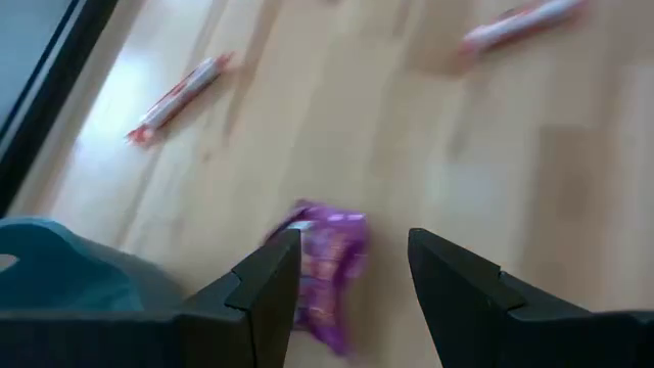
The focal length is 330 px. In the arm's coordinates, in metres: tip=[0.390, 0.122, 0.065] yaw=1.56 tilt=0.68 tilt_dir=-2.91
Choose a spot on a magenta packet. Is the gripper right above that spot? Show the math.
Magenta packet: pixel (326, 271)
Where the gripper would land: (376, 263)
Offset right in the picture ≈ -0.023 m
Offset up in the picture ≈ -0.004 m
Picture right, in the arm's axes = (cos(yaw), sin(yaw)) = (cos(1.56), sin(1.56)) = (0.011, 1.000)
Picture up, in the arm's axes = (-sin(yaw), cos(yaw)) = (-1.000, 0.011)
Move = offset right · picture right + offset up · picture up = -0.023 · (0.011, 1.000) + (-0.004) · (-1.000, 0.011) = (0.004, -0.023) m
Goal = tip + move = (0.390, 0.122) + (0.004, -0.023) = (0.394, 0.099) m
Length of the move = √(0.004² + (-0.023)²) = 0.023 m
Lined up (within 0.02 m)? 0.023 ≥ 0.02, so no
